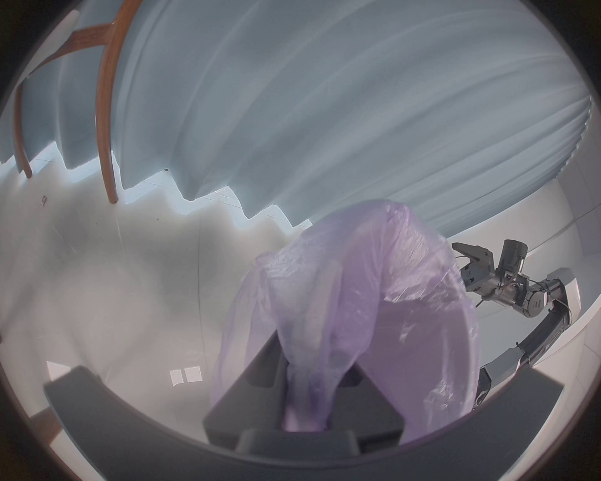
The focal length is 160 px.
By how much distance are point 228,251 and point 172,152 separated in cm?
32.9

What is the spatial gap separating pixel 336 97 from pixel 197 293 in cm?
57.7

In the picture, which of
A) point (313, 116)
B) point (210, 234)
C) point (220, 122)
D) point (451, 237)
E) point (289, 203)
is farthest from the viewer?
point (451, 237)

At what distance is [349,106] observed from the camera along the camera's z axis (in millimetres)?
291

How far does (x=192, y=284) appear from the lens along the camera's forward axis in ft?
1.191

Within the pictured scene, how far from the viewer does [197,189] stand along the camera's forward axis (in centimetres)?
36.6

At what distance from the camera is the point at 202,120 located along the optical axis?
9.66 inches

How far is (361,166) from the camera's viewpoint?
19.93 inches

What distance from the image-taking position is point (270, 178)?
0.464 m

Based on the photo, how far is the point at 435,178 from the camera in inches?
20.09

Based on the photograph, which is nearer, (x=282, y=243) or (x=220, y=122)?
(x=220, y=122)

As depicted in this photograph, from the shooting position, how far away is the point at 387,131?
390mm

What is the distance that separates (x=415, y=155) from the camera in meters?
0.413

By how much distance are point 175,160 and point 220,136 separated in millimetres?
189

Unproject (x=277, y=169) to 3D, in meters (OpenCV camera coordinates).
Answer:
(-0.069, -0.209, 0.444)

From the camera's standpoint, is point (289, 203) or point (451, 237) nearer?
point (289, 203)

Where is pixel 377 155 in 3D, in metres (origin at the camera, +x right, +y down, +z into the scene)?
(0.248, -0.282, 0.463)

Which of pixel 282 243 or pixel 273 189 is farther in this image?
pixel 282 243

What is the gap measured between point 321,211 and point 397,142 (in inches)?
15.43

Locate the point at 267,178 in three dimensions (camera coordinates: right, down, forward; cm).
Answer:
(-10.3, -19.1, 46.5)

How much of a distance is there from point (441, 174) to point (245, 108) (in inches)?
27.87

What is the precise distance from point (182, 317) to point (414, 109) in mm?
804

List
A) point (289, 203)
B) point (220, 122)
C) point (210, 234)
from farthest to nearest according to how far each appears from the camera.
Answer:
point (289, 203) → point (210, 234) → point (220, 122)
